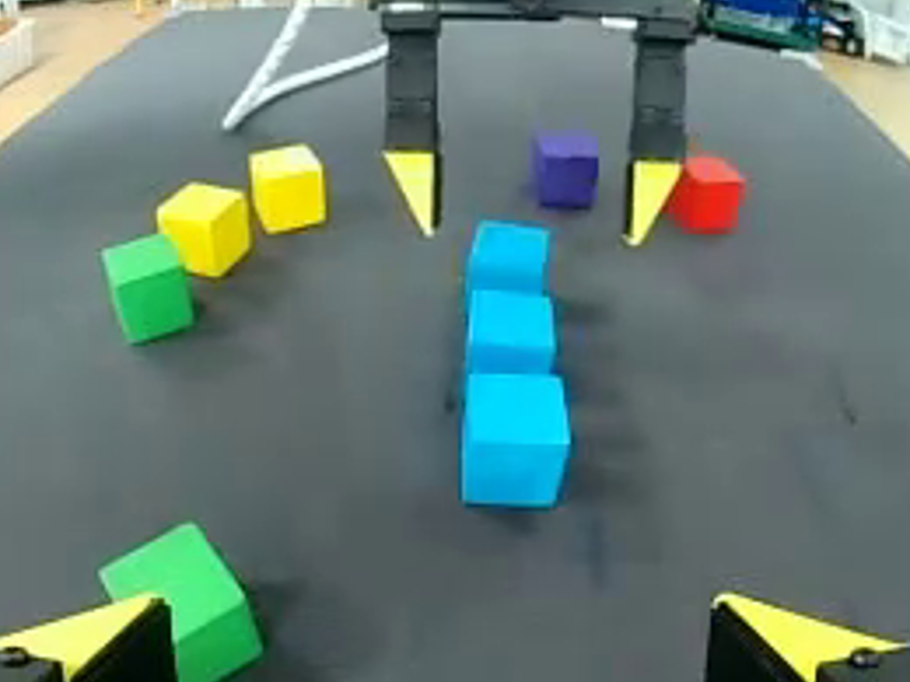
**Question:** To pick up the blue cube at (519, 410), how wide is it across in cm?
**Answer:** approx. 3.1cm

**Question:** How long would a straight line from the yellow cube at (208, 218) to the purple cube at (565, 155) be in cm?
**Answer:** approx. 18.0cm

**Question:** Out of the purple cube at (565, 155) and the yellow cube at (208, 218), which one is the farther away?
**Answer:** the purple cube

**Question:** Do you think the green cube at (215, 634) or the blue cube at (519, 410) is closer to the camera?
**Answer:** the green cube

